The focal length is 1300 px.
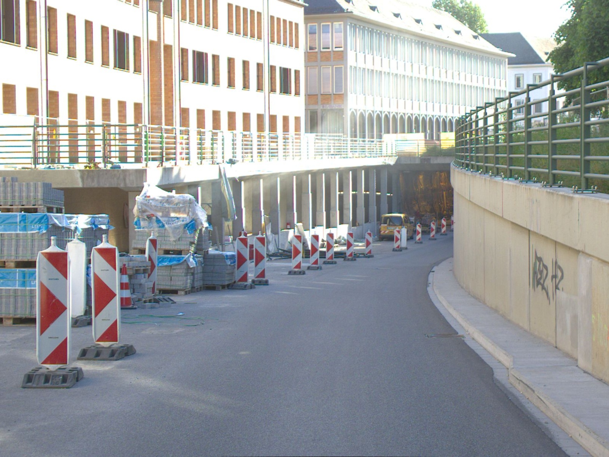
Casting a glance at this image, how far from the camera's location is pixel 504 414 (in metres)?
10.0

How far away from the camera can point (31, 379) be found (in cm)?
1194

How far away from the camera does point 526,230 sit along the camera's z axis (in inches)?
670

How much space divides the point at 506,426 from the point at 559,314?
4.80 m

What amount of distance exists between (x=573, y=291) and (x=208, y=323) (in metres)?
7.27

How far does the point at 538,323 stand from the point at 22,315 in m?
7.23

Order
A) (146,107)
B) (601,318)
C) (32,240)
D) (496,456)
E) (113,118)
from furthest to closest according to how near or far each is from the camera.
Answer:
1. (146,107)
2. (113,118)
3. (32,240)
4. (601,318)
5. (496,456)

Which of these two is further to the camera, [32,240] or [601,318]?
[32,240]

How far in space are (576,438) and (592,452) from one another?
59 centimetres

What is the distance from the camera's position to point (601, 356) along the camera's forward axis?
1108 centimetres

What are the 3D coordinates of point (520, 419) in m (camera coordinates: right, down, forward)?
(1.64, 1.44, 9.92)

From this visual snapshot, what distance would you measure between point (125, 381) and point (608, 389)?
435 centimetres

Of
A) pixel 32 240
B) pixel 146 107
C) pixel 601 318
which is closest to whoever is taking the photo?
pixel 601 318

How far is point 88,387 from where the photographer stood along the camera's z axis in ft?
37.9

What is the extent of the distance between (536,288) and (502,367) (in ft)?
9.19

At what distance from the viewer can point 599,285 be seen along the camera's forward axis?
1120 cm

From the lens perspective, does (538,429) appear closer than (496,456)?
No

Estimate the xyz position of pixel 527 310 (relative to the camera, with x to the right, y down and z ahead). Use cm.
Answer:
(291, 106, 1697)

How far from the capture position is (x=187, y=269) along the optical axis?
26551 mm

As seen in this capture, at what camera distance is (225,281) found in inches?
1136

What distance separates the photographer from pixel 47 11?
188ft

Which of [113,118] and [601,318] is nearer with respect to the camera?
[601,318]

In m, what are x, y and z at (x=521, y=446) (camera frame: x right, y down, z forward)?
(1.44, 1.43, 8.63)
